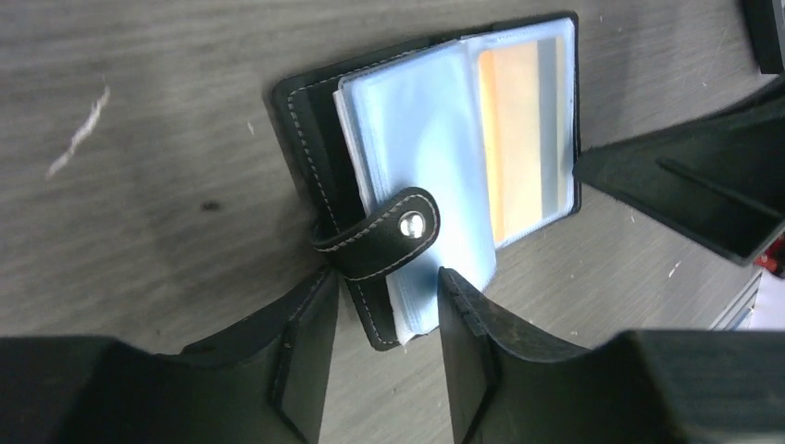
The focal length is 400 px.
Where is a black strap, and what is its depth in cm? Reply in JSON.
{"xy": [371, 249], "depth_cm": 12.6}
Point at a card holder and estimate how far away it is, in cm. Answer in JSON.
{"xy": [301, 97], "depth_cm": 12.3}
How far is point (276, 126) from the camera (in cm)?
12.6
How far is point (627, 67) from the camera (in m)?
0.238
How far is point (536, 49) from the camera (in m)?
0.169
